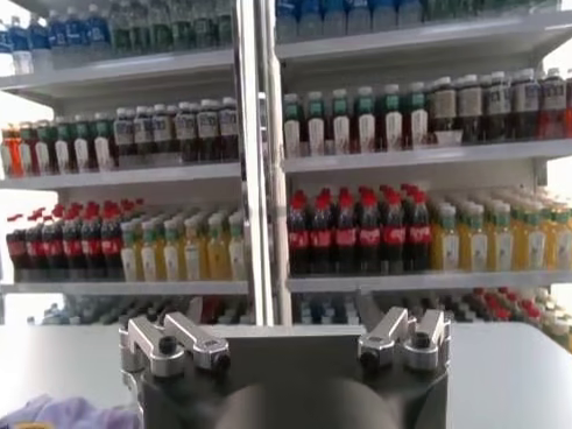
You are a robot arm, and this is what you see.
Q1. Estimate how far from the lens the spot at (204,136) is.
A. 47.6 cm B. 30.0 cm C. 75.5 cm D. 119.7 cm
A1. D

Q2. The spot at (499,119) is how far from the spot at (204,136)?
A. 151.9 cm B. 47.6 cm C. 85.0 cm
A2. C

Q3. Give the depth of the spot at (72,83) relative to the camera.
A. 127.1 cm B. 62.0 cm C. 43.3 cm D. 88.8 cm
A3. A

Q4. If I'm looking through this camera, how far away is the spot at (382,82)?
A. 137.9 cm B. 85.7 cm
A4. A

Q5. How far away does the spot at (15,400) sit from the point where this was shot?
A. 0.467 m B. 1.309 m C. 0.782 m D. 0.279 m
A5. A

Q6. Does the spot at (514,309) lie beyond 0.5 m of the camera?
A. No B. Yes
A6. B

